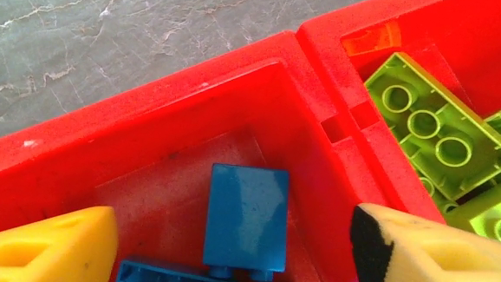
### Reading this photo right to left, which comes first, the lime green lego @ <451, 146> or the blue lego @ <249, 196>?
the lime green lego

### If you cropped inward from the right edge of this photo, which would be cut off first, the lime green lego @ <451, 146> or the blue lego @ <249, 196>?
the lime green lego

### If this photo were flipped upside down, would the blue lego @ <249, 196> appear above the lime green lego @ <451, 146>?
yes

